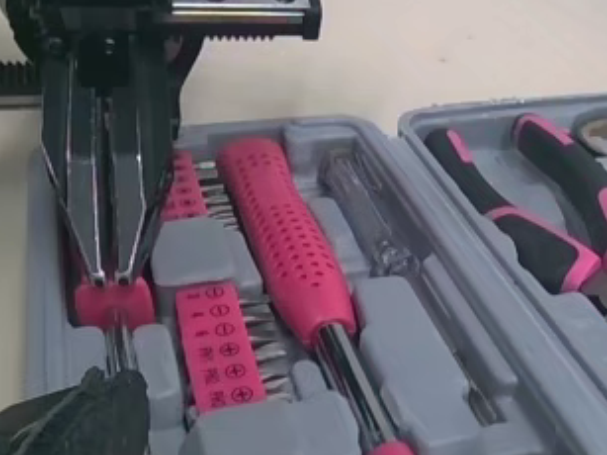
Q1. How far away does the point at column 70, row 190 sit from the point where this was shot (cm)?
A1. 20.7 centimeters.

Q2. Could you tell me how far apart the point at column 121, row 412 and the point at column 155, row 452 really are (cm)?
A2. 7.9 centimeters.

Q3. Tell me how far into the scene the point at column 163, row 184 sits, measured from the camera. Answer in cm.
A3. 21.3 centimeters.

